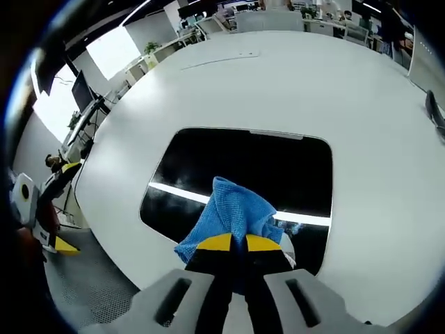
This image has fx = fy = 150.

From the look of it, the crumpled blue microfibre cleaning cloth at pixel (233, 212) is 11.2 centimeters from the camera.
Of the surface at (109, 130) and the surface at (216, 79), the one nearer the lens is the surface at (216, 79).
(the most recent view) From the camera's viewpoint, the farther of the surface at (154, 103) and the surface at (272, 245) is the surface at (154, 103).
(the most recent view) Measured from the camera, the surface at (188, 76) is 37.8 centimeters away.
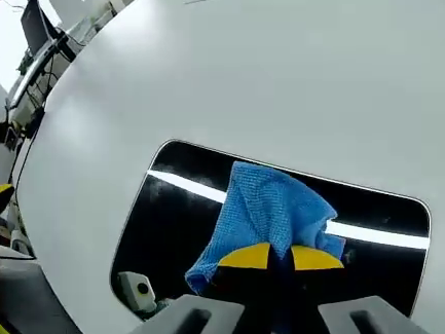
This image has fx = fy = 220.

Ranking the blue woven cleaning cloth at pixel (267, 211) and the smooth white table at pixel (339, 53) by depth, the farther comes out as the smooth white table.
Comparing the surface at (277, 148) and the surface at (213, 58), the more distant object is the surface at (213, 58).
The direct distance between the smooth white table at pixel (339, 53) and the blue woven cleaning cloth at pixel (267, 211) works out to 19.2 centimeters.
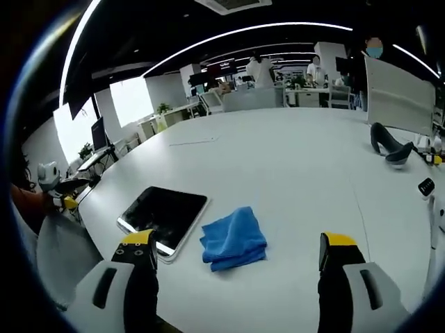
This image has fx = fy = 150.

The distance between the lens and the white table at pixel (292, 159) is 37.6 centimeters.
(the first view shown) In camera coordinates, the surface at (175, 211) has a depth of 16.1 centimeters.
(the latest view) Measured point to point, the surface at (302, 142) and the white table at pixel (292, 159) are 12.9 centimeters apart.
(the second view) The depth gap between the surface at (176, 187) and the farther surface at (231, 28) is 8.8 centimeters.
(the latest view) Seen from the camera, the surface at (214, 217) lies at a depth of 26.2 centimeters.
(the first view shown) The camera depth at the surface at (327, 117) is 17.5 centimeters.
